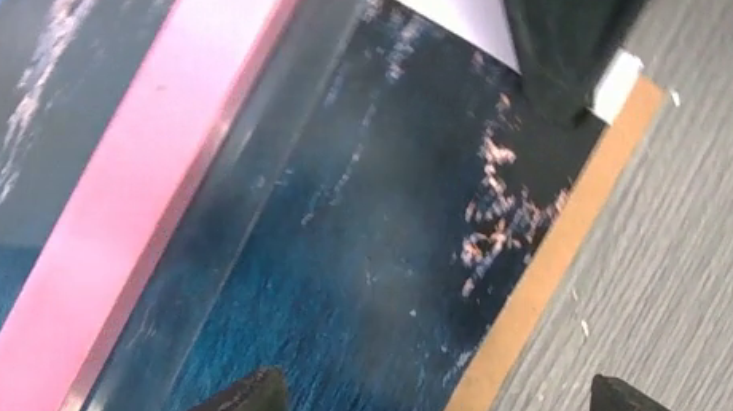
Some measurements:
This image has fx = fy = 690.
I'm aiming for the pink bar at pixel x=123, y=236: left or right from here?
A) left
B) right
A)
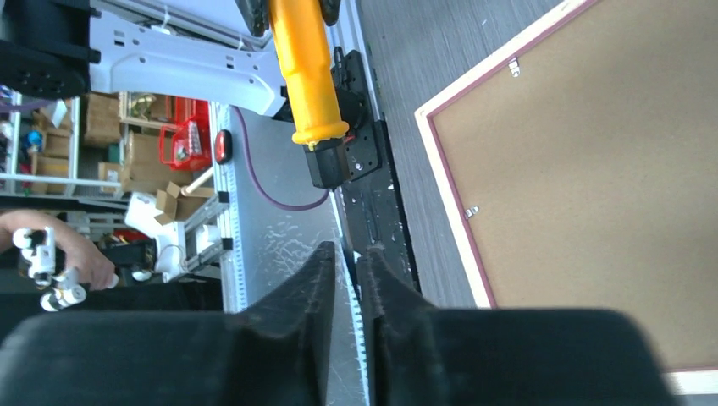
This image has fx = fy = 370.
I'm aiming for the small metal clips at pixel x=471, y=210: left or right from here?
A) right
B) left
A)
